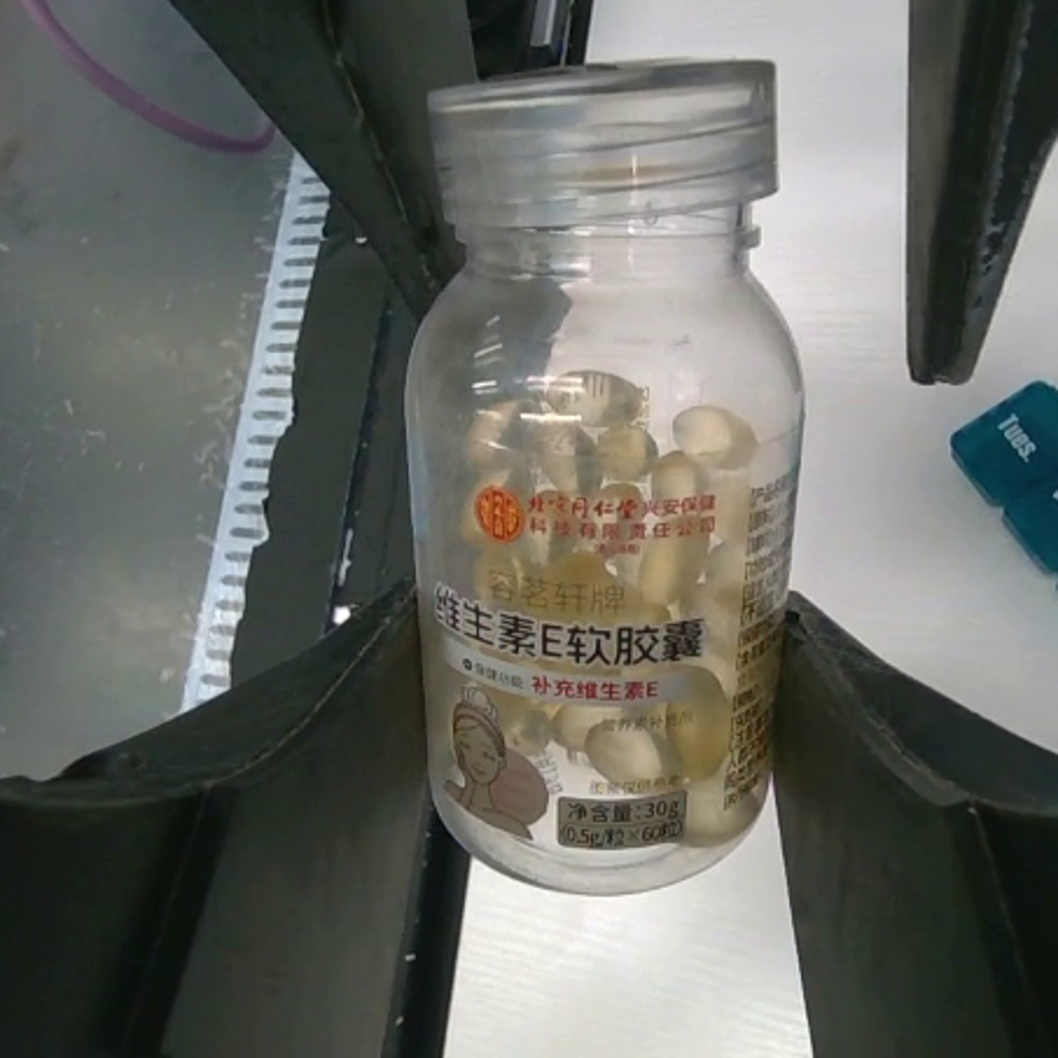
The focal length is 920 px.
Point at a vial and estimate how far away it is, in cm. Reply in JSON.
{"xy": [606, 409], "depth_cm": 9.7}
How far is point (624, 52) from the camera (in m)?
0.414
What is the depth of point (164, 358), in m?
0.443
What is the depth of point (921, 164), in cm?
11.8
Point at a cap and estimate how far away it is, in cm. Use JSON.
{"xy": [554, 148], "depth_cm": 8.9}
